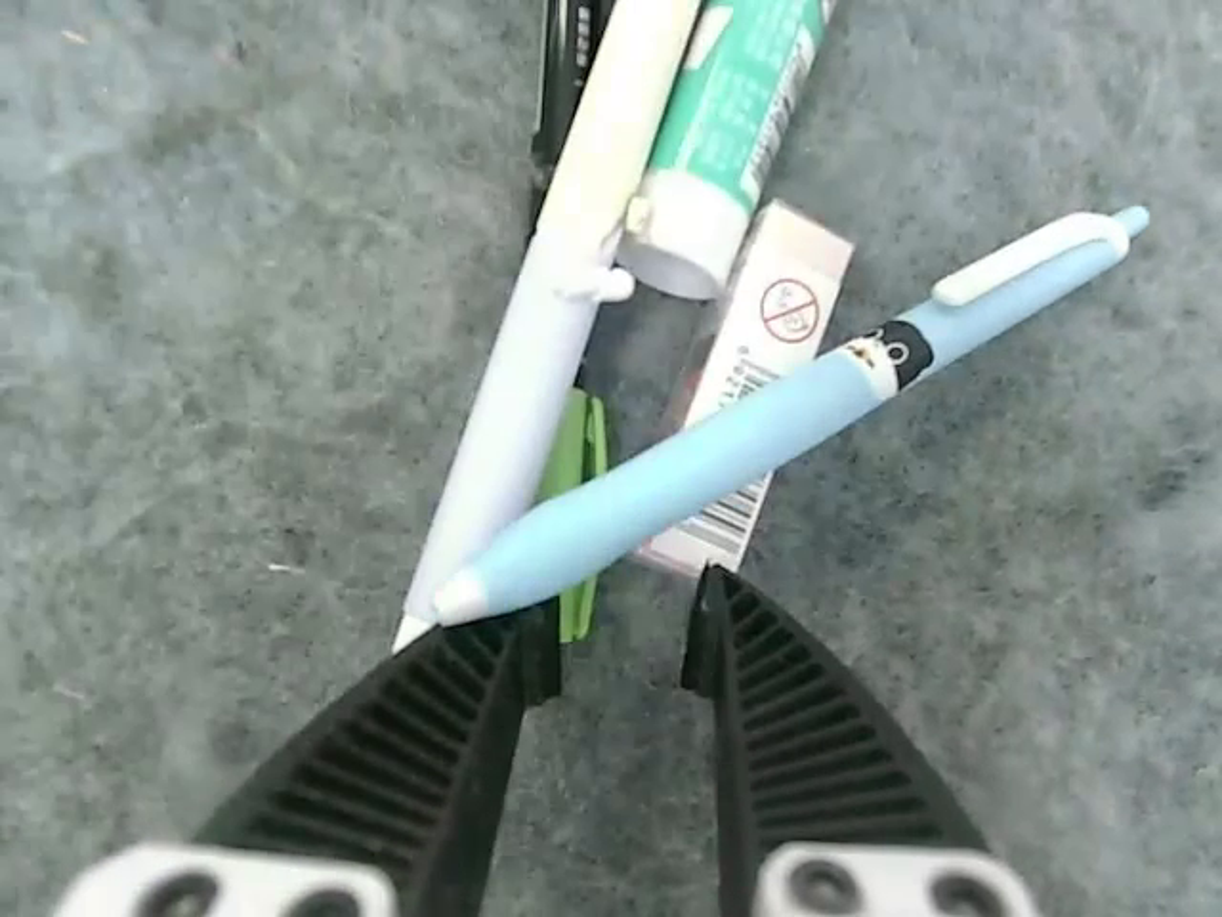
From the lens, the small pink-and-white box near (762, 375) is about 5.0 inches away.
To fit around the light blue pen near (766, 432), the fingers should spread 0.4 inches.
